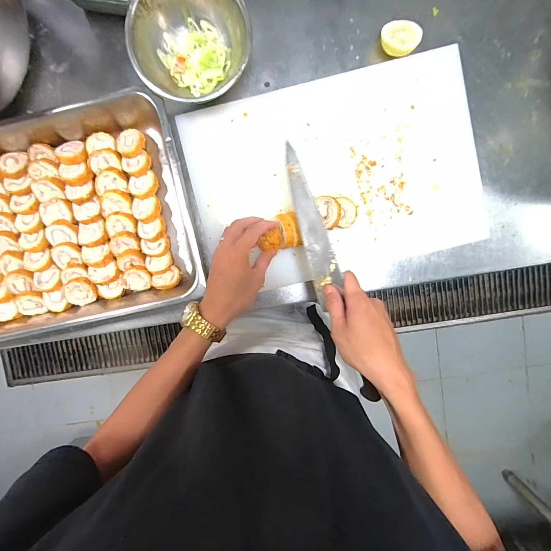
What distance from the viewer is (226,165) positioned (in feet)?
1.52

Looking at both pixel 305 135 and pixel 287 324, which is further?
pixel 287 324

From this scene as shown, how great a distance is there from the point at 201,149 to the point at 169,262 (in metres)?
0.19

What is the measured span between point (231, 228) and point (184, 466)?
0.949ft

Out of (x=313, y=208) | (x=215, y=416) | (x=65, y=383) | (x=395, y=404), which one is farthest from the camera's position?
(x=65, y=383)

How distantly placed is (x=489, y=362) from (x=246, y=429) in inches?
65.72

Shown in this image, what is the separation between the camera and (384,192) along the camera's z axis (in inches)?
18.02

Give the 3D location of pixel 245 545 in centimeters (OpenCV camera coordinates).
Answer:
(-1.7, 14.8, 15.3)

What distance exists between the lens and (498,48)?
17.99 inches

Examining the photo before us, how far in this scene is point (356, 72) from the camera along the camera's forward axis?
453 mm

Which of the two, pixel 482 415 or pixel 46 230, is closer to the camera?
pixel 46 230

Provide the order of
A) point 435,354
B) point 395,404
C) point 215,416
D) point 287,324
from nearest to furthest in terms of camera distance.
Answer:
point 215,416 < point 395,404 < point 287,324 < point 435,354

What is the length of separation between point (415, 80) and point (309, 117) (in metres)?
0.17

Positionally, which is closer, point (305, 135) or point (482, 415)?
point (305, 135)

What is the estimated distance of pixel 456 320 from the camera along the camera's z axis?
1.41 m

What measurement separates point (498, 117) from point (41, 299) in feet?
2.72

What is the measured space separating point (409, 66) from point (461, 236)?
0.938 feet

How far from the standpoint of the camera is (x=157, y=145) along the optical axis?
477 mm

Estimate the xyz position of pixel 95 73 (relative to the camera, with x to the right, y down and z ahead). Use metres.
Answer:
(-0.306, -0.342, 0.474)

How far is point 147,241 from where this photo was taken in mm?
470

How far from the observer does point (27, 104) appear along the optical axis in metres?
0.48

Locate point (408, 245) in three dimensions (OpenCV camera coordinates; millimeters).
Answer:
(222, -51, 469)

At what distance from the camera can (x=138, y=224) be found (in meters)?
0.47
